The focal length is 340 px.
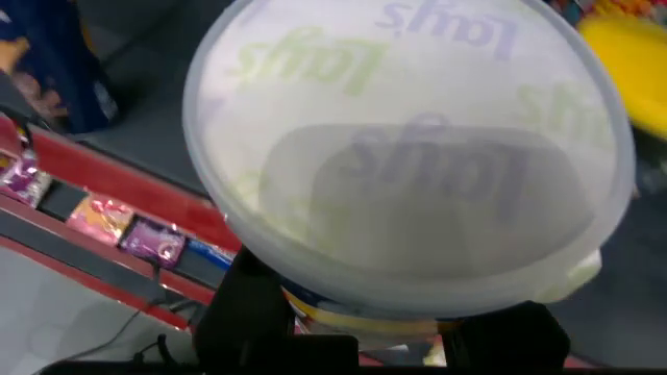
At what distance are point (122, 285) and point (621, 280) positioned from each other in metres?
1.133

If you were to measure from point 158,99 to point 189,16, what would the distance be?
0.145m

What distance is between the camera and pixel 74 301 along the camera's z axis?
1011 mm

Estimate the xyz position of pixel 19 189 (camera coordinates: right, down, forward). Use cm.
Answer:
(-63.1, 0.7, 69.2)

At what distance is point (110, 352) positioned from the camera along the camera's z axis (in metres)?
0.973

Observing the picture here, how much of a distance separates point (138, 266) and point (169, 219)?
1.479 ft

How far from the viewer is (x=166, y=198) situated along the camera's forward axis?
1.004ft

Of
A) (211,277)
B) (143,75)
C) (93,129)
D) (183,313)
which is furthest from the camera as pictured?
(183,313)

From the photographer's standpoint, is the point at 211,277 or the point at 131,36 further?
the point at 211,277

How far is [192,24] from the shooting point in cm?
41.8

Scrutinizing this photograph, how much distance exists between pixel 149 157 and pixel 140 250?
0.440 metres

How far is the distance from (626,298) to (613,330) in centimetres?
4.0

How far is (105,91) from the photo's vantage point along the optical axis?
11.82 inches

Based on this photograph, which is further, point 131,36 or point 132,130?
point 131,36

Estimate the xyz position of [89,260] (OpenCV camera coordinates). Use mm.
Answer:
(-724, 225, 1020)

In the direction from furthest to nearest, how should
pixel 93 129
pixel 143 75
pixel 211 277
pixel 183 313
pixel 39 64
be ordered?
1. pixel 183 313
2. pixel 211 277
3. pixel 143 75
4. pixel 93 129
5. pixel 39 64

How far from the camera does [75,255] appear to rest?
1.022 m

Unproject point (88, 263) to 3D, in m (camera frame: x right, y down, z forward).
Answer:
(-0.725, 0.231, 1.017)

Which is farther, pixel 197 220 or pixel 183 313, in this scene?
pixel 183 313

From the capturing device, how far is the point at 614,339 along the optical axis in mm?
293

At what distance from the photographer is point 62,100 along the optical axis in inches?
10.65

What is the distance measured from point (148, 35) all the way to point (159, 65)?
5.4 cm

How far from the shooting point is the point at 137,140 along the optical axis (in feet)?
1.043
